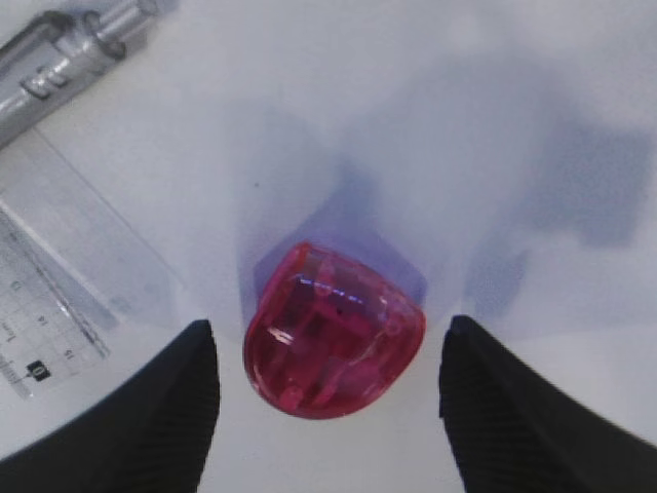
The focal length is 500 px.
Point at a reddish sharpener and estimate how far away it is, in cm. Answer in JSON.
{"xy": [334, 334], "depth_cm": 11.7}
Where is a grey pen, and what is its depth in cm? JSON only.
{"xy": [78, 46], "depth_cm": 10.1}
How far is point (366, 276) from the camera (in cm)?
11.7
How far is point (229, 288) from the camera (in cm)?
13.1
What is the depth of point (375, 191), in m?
0.117
